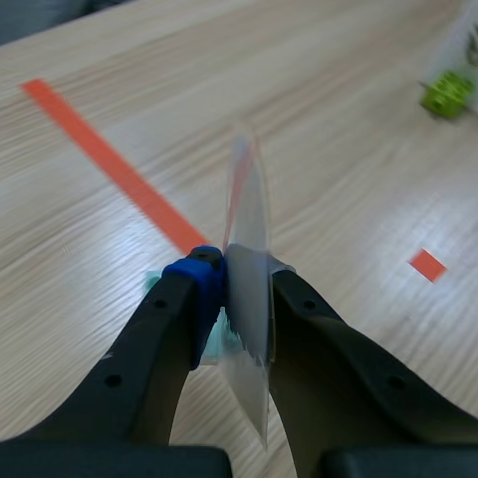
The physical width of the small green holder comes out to 3 centimeters.
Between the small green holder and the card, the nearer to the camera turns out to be the card.
